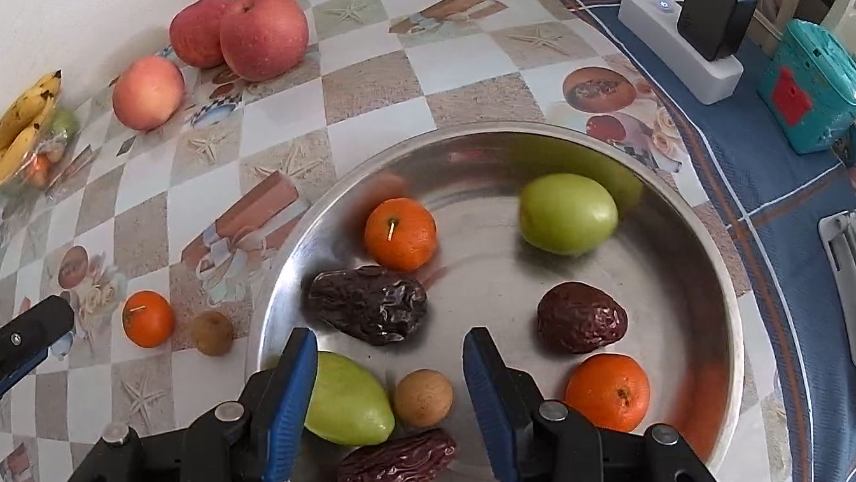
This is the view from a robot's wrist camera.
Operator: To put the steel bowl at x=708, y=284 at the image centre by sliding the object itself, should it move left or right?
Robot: left
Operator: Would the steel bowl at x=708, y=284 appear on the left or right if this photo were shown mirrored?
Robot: left
